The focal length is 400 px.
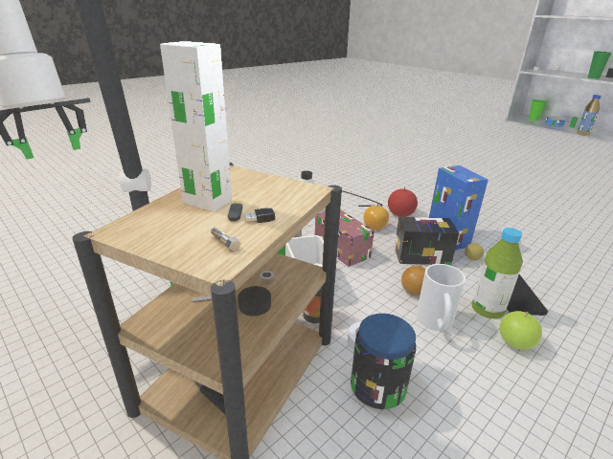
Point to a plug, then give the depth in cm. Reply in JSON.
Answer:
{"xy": [261, 215], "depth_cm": 44.4}

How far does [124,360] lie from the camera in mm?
499

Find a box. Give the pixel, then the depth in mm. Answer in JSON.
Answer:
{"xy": [198, 121], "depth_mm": 419}

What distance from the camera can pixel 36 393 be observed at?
576mm

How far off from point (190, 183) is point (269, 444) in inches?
13.79

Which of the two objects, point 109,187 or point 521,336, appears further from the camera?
point 109,187

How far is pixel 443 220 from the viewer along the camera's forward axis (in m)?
0.894

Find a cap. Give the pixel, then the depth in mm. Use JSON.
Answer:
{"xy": [254, 300], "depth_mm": 513}

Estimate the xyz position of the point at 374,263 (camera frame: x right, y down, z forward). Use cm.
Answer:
(15.3, 7.6, 88.7)

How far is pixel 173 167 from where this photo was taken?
1.362m

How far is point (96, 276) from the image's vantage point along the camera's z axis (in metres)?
0.430

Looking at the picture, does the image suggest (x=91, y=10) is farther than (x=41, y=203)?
No

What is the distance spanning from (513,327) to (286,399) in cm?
38.5

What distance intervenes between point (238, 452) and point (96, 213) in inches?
32.73

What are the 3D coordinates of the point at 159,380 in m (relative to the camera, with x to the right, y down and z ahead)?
(-0.215, 0.221, 0.581)

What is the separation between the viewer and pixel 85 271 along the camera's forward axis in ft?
1.392

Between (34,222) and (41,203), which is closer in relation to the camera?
(34,222)

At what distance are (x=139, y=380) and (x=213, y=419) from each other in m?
0.149

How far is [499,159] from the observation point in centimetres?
152.1

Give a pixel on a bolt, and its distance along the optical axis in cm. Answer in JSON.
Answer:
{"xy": [228, 242], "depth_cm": 39.1}

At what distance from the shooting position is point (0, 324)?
2.279ft
